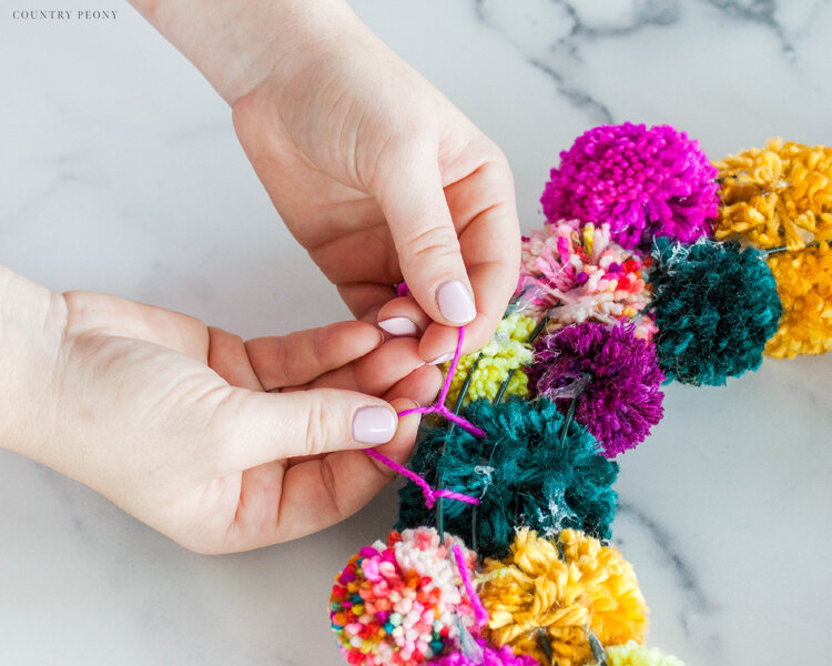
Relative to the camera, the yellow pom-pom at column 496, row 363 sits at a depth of 474 millimeters.
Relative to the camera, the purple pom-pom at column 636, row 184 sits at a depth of 489 millimeters.
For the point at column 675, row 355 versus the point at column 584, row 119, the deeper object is the point at column 584, row 119.
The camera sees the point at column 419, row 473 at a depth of 459 millimeters.
